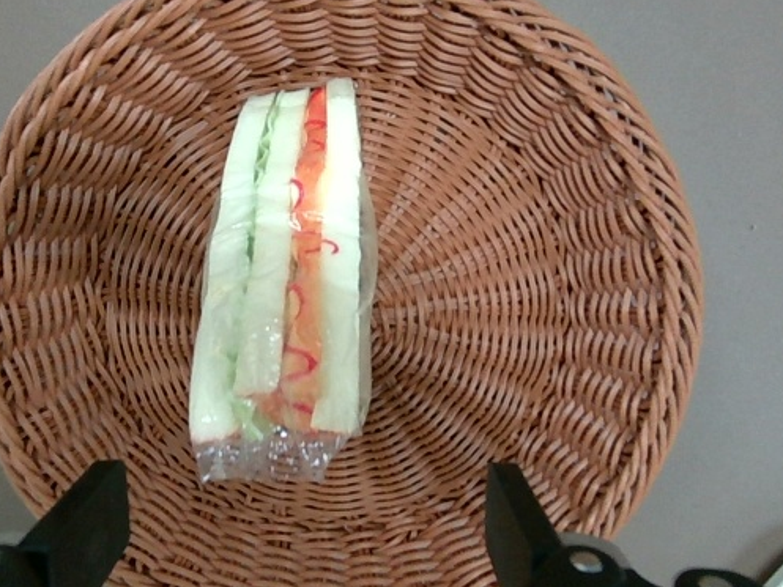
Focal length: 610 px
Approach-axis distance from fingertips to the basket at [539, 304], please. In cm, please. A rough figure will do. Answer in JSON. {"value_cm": 12}
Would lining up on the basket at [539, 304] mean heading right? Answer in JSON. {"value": true}
